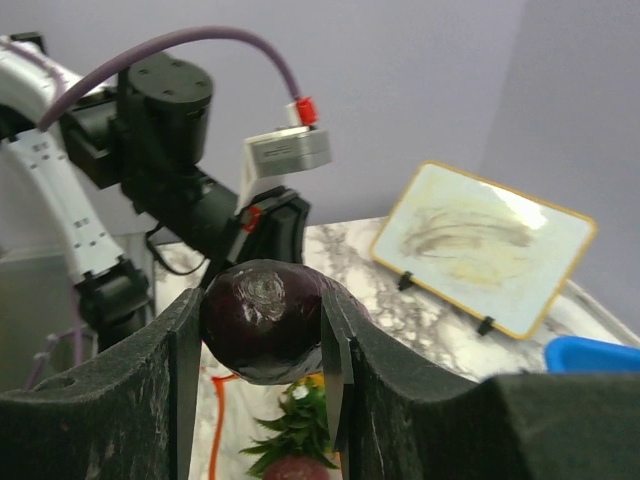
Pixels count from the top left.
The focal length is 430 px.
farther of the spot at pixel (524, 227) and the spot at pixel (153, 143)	the spot at pixel (524, 227)
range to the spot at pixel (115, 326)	0.557 metres
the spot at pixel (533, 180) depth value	0.894 metres
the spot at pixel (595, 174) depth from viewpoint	0.766 metres
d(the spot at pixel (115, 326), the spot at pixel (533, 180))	0.807 metres
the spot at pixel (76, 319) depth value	0.654 metres
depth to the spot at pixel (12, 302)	0.674 metres
